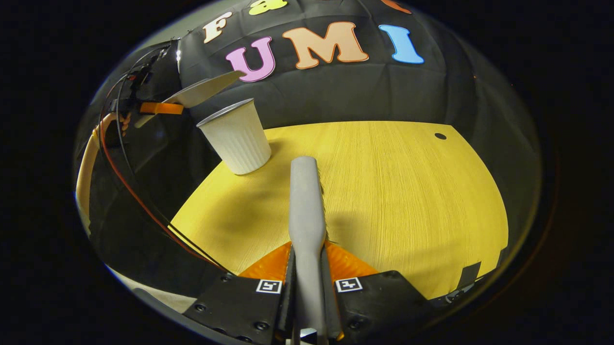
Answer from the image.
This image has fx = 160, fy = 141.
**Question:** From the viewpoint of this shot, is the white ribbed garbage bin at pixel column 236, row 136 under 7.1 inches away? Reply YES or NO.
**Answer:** NO

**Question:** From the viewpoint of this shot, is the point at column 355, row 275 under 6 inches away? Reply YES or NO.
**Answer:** YES

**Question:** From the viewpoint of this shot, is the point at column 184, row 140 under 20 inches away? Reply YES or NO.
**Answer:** NO

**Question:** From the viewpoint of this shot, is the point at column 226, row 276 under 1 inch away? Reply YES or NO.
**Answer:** NO

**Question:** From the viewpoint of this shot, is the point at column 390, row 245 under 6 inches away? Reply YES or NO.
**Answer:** NO

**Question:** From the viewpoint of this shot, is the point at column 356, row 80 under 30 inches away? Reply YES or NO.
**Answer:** YES

